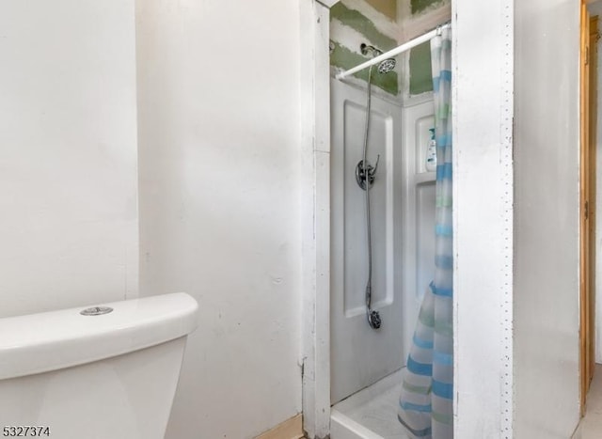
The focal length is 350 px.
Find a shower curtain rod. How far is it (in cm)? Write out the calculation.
Pixel: (395, 51)
Endpoints: (337, 78), (451, 24)
Size in the image = √((451 − 337)² + (78 − 24)²) = 126 px
Physical size ≈ 58.7 cm
Distance from the camera = focal length × physical size ÷ size in the image = 350 × 58.7 ÷ 126 = 163.1 cm
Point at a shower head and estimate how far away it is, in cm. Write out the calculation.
Pixel: (376, 53)
Endpoints: (361, 43), (392, 69)
Size in the image = √((392 − 361)² + (69 − 43)²) = 40 px
Physical size ≈ 24.7 cm
Distance from the camera = focal length × physical size ÷ size in the image = 350 × 24.7 ÷ 40 = 216.1 cm
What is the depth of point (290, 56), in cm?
189.8
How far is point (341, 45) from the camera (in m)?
2.14
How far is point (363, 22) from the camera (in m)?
2.27
